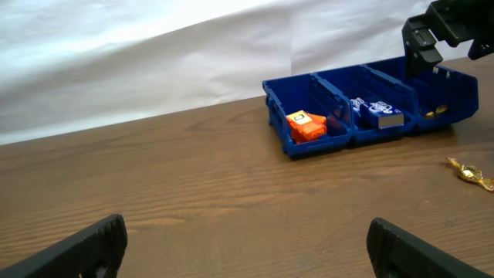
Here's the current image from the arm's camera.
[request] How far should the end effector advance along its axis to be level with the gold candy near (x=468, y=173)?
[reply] Looks like 0.208 m.
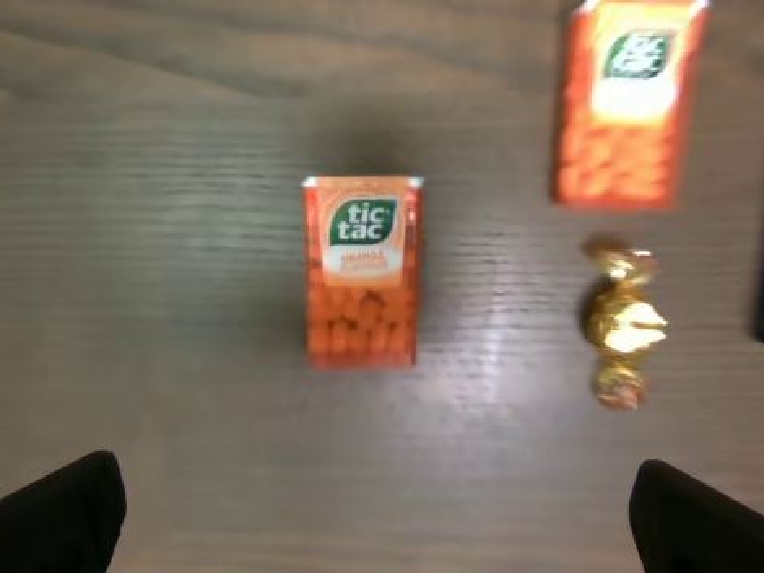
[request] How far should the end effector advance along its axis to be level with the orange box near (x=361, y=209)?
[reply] Looks like 0.091 m.
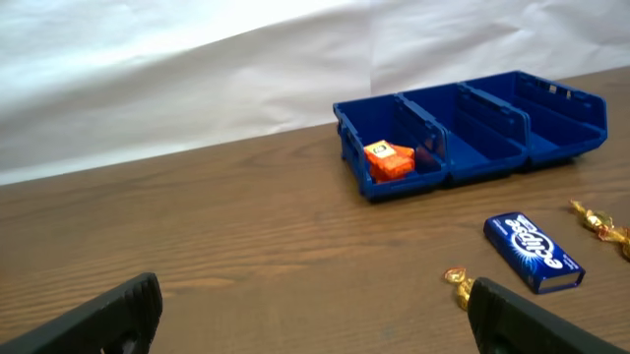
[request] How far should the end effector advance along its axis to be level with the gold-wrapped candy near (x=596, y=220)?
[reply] Looks like 0.208 m.
